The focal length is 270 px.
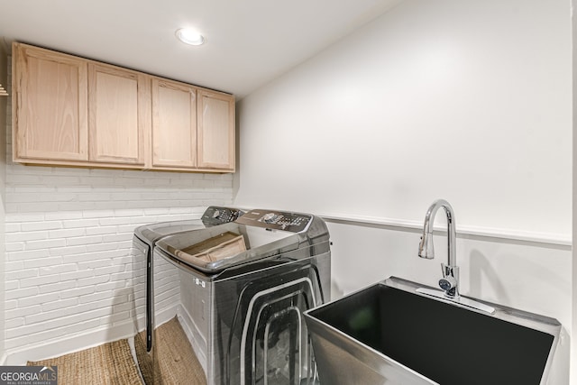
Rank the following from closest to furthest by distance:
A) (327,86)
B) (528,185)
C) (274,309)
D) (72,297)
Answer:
(528,185), (274,309), (327,86), (72,297)

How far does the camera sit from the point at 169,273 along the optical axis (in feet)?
4.60

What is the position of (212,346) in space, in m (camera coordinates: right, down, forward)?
(-0.31, 0.63, 1.12)

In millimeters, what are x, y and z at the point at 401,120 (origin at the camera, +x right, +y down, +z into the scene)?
(621, -396, 1498)

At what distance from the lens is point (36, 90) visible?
1.86 metres

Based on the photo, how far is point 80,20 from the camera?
163 centimetres

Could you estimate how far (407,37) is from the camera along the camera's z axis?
4.83ft

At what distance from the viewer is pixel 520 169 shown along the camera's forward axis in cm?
109

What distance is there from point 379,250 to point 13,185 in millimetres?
2647

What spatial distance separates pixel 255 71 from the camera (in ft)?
7.64

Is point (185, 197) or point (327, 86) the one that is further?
point (185, 197)

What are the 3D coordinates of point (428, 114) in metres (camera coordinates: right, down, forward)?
(0.71, -0.39, 1.38)

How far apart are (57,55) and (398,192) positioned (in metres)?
2.48

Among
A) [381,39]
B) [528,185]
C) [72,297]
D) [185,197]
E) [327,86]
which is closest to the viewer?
[528,185]

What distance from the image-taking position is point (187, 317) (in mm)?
1271

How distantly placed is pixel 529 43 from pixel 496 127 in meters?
0.33

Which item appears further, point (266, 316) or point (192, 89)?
point (192, 89)

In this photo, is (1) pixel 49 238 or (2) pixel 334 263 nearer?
(2) pixel 334 263

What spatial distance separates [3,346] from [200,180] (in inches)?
76.2

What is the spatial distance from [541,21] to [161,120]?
97.7 inches

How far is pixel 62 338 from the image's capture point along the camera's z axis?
7.29 feet

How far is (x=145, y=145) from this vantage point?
7.57 ft

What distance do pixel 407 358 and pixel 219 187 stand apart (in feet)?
7.92
